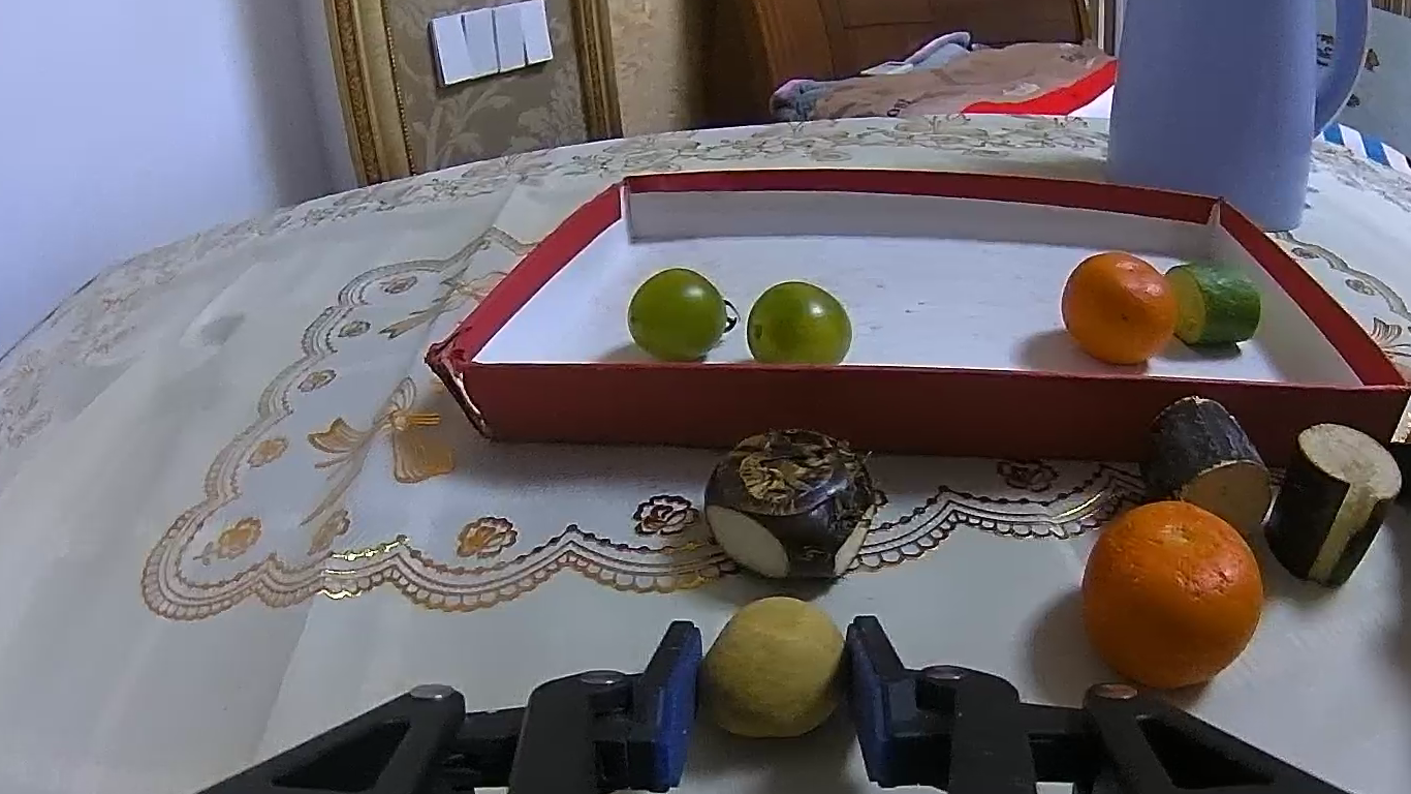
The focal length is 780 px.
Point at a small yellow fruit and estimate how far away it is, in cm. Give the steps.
Pixel: (773, 668)
Opposite edges: (764, 738), (779, 595)
Apparent size = sqrt((779 - 764)**2 + (738 - 595)**2) = 144 px
Actual size ~ 2.7 cm
Depth = focal length * actual size / apparent size = 780 * 2.7 / 144 = 14.6 cm
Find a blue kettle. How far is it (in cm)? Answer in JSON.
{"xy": [1220, 48], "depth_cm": 36.5}
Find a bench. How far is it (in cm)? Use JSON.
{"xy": [213, 596], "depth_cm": 19.0}
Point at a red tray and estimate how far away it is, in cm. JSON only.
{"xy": [926, 417], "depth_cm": 21.6}
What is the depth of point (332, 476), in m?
0.237
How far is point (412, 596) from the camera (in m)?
0.191
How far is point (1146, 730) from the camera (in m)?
0.086
